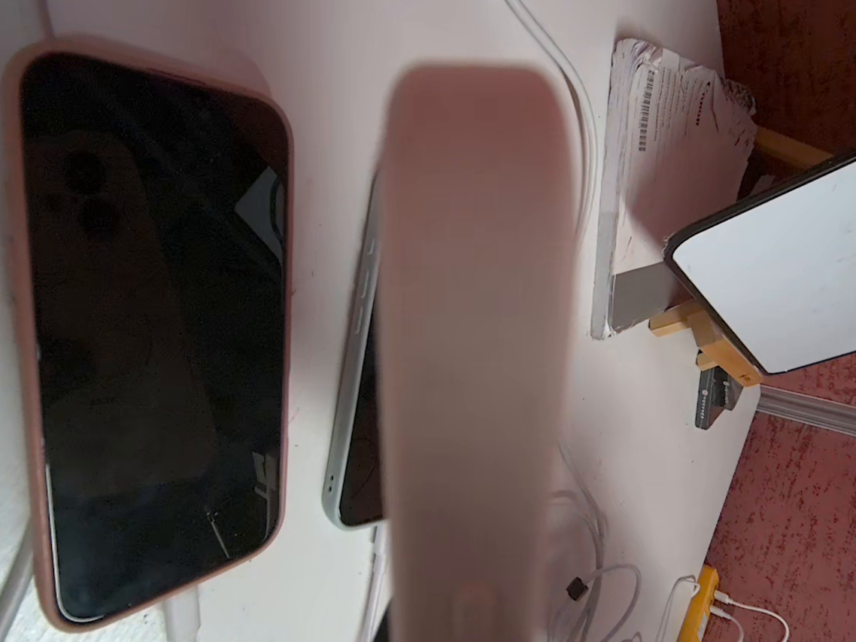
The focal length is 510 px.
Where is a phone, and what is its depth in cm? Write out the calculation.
Position in the image: (146, 151)
Endpoints: (145, 56), (159, 598)
Apparent span = √((159 - 145)² + (598 - 56)²) = 542 px
Actual span ≈ 15.0 cm
Distance from the camera = focal length · actual span / apparent span = 510 · 15.0 / 542 = 14.1 cm
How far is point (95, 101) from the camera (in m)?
0.125
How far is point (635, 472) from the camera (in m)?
0.482
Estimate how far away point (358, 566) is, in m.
0.238
